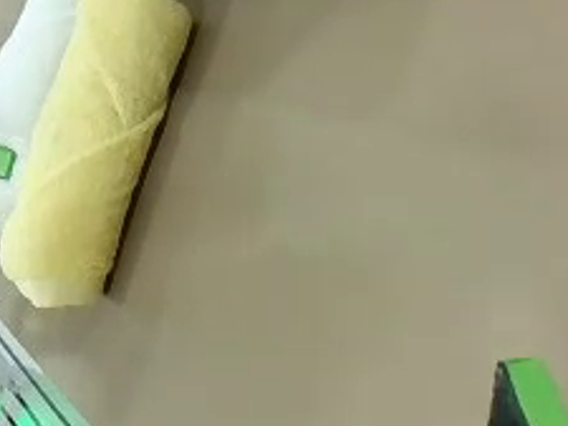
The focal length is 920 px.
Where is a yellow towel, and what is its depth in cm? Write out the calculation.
Position in the image: (104, 109)
Edge pixels: (35, 126), (143, 163)
Apparent size = √((143 - 35)² + (163 - 126)²) = 114 px
True size ≈ 7.8 cm
Depth = focal length × true size / apparent size = 920 × 7.8 / 114 = 62.9 cm
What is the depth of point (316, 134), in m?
0.48
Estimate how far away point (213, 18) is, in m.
0.62
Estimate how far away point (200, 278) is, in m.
0.53
